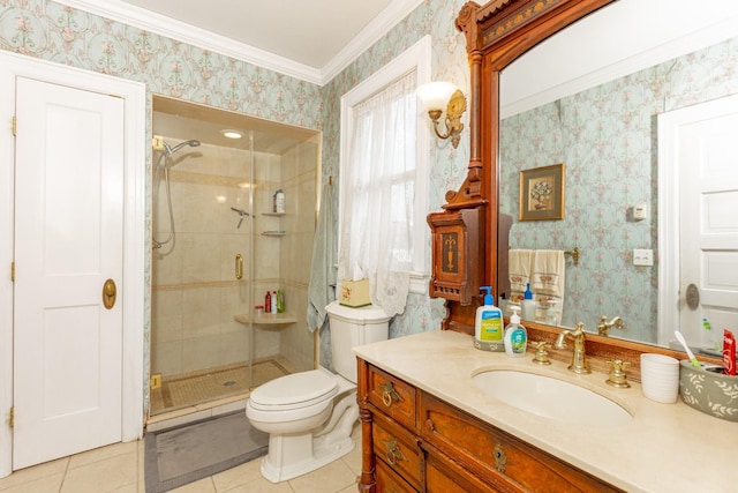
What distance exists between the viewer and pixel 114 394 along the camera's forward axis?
202cm

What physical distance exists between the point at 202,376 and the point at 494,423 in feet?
9.33

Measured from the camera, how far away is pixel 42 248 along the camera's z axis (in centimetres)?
184

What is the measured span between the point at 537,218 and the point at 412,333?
3.08 feet

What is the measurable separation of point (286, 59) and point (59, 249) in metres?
1.95

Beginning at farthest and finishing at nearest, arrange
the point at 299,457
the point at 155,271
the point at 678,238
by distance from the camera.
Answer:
1. the point at 155,271
2. the point at 299,457
3. the point at 678,238

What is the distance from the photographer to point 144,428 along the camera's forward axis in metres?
2.12

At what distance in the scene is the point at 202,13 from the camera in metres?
2.08

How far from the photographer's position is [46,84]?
6.05 feet

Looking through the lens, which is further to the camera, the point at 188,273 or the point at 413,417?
the point at 188,273

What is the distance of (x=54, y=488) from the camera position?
164 cm

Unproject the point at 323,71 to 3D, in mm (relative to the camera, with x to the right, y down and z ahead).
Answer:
(-372, -1431, 2742)

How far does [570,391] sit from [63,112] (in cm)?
275

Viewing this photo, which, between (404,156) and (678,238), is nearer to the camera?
(678,238)

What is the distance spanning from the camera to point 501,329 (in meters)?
1.28

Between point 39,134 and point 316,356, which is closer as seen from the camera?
point 39,134

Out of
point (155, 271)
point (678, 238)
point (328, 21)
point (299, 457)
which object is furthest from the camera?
point (155, 271)

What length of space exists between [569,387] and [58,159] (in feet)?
8.70

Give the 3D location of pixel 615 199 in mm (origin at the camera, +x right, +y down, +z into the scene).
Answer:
(787, -151, 1074)

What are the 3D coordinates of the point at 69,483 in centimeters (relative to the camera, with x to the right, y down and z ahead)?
(-150, 119, 169)

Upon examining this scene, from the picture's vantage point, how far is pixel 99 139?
1.97m

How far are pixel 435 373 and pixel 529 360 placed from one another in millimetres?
372

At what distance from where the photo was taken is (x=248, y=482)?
1711 millimetres
